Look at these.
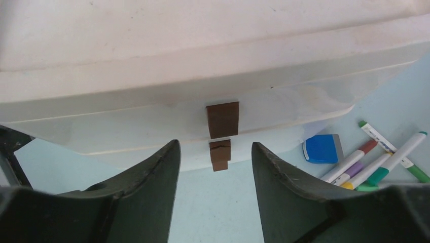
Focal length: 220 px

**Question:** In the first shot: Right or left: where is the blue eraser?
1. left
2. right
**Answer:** 2

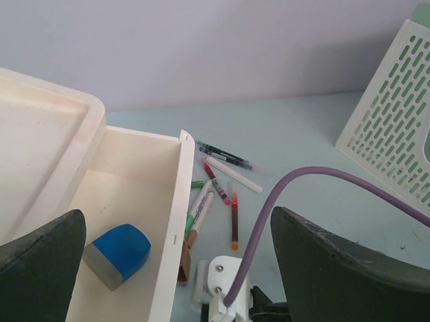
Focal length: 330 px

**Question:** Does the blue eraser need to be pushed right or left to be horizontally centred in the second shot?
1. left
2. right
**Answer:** 2

